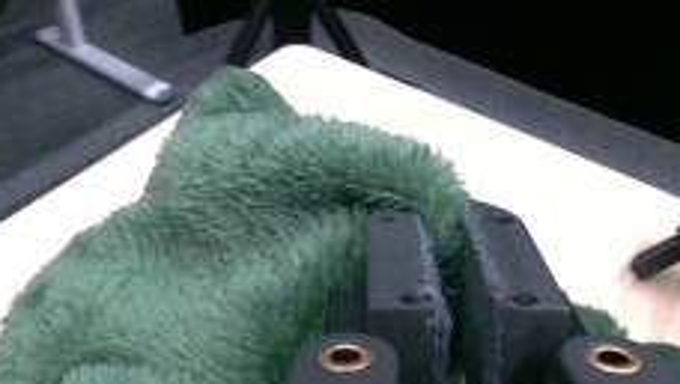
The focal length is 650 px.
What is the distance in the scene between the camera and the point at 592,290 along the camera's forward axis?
47.7cm

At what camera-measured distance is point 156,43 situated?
6.630 ft

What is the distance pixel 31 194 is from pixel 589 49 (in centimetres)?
122.5

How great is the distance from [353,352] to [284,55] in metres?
0.654

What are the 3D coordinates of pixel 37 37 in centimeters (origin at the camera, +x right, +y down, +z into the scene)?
(-88.9, -45.6, 198.1)

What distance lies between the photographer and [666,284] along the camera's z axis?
0.485 meters

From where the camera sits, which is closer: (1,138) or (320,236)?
(320,236)

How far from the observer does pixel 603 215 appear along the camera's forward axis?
538 mm

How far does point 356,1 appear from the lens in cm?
154.0

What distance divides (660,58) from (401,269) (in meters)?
1.132

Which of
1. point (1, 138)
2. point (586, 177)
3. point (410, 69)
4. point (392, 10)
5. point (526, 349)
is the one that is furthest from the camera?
point (410, 69)

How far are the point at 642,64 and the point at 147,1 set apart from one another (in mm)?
1656

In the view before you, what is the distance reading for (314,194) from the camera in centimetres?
12.4

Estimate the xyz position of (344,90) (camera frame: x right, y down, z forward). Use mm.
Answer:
(6, -102, 658)

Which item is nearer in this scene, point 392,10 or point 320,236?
point 320,236

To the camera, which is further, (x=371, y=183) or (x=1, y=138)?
(x=1, y=138)

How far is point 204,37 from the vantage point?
2.053 metres

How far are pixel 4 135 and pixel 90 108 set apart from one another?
0.708 feet

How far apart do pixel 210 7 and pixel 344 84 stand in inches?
47.00

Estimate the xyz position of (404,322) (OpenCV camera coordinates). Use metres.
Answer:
(0.008, 0.016, 0.080)

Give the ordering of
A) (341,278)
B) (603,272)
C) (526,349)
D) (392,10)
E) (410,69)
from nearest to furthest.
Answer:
(526,349), (341,278), (603,272), (392,10), (410,69)

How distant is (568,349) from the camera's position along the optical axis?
72mm

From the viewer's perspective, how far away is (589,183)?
0.570 metres
